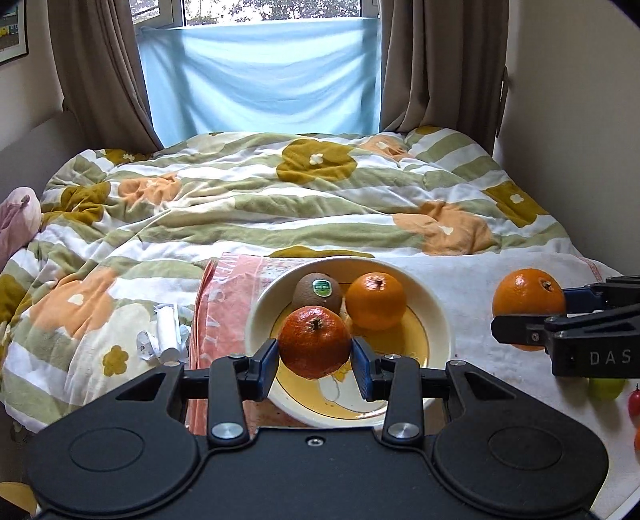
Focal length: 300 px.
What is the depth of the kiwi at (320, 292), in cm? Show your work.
Real size: about 4.8 cm
Edges: (294, 290), (342, 294)
Size in pixels = sqrt((342 - 294)^2 + (294 - 290)^2) = 48 px
Distance = focal length * real size / size in pixels = 300 * 4.8 / 48 = 30.0 cm
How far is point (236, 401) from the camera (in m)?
0.076
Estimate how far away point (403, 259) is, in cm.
41.0
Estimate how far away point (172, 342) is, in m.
0.485
